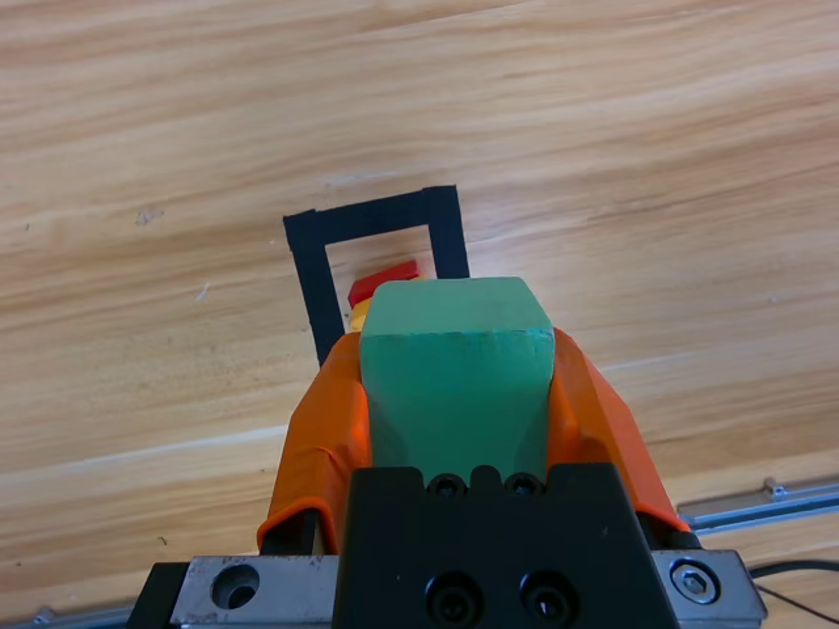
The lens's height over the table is 30.8 centimetres.
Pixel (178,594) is 24.9 centimetres above the table.
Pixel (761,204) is 0.0 centimetres above the table.
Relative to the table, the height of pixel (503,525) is 25.1 centimetres.
